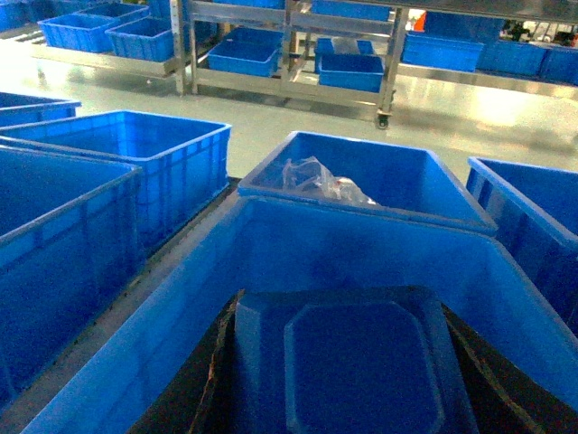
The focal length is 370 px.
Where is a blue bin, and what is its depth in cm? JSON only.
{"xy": [412, 185], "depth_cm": 88.4}
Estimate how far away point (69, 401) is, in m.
0.182
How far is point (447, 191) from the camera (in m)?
0.664
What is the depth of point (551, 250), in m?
0.493
